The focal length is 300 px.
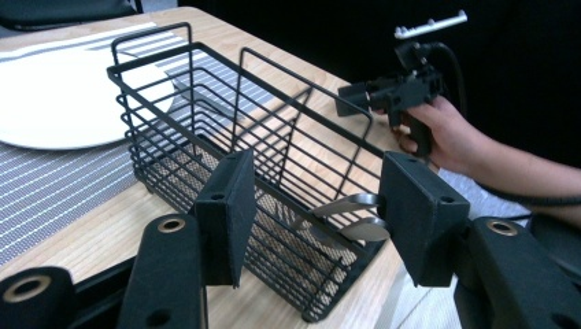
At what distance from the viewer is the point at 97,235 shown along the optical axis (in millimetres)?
249

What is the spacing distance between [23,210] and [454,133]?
0.453 metres

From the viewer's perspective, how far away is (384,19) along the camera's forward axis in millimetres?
1143

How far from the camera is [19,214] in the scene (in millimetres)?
247

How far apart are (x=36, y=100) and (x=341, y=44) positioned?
1168mm

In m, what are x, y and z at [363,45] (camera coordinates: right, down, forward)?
(0.312, -0.493, 1.234)

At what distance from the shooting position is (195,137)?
174 millimetres

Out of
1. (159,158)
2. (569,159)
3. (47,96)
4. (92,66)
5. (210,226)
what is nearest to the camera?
(210,226)

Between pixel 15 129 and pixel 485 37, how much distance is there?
124.2 centimetres

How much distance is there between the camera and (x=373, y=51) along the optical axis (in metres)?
1.222

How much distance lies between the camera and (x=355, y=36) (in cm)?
123.5

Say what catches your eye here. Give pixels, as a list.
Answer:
- basket [165,158]

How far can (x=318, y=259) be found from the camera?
0.897 ft

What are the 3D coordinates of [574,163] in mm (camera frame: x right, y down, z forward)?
(1000, -1, 1031)

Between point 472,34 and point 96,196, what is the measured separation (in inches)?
47.21

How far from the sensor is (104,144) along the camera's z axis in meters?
0.318

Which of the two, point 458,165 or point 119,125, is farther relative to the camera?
point 458,165

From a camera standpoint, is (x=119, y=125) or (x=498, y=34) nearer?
(x=119, y=125)
